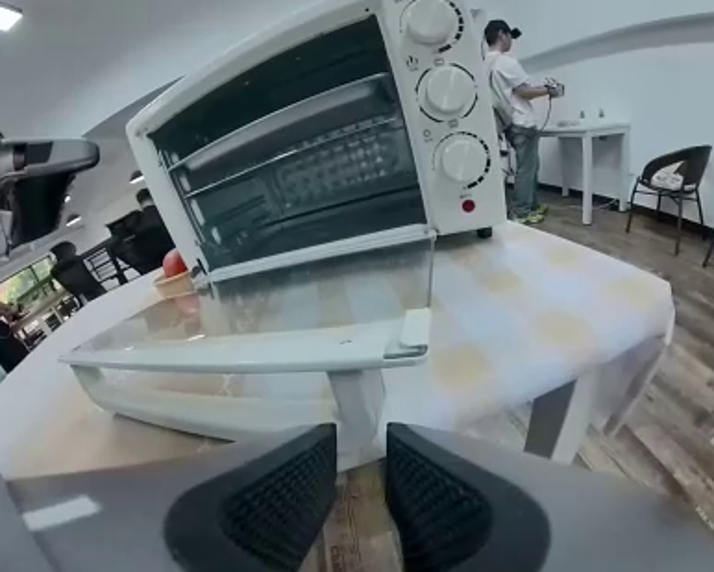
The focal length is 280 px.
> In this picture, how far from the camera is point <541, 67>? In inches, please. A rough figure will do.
Somewhere near 82 in.
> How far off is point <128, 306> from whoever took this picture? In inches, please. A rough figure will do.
It's roughly 21 in from the lens.
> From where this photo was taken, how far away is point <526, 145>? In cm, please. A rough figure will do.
That's 190 cm.
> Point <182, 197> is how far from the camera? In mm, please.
The depth is 356 mm.
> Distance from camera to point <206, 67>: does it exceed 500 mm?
no
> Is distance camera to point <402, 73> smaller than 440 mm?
yes
